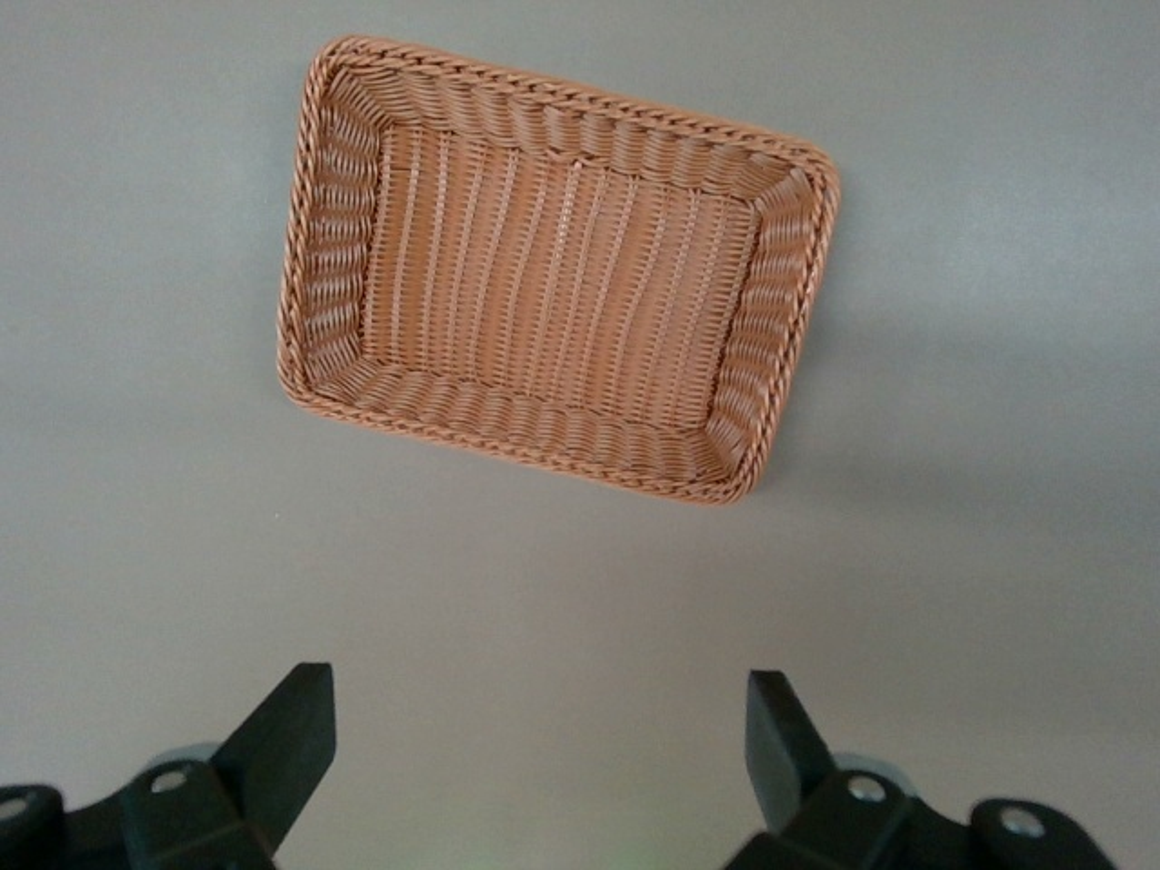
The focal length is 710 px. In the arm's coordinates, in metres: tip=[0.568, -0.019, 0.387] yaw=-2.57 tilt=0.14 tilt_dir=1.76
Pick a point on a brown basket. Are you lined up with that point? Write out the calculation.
Brown basket: at (546, 272)
Going straight down, the gripper lands at: (597, 416)
Gap right in the picture ≈ -0.036 m
Gap up in the picture ≈ 0.107 m
Picture right, in the arm's axes = (cos(yaw), sin(yaw)) = (cos(-2.57), sin(-2.57)) = (-0.841, -0.541)
Picture up, in the arm's axes = (-sin(yaw), cos(yaw)) = (0.541, -0.841)
Move = gap right * picture right + gap up * picture up = -0.036 * (-0.841, -0.541) + 0.107 * (0.541, -0.841) = (0.088, -0.071) m
Goal = tip + move = (0.568, -0.019) + (0.088, -0.071) = (0.656, -0.090) m
Length of the move = sqrt(0.088^2 + (-0.071)^2) = 0.113 m
Lined up (within 0.02 m)? 0.113 >= 0.02, so no
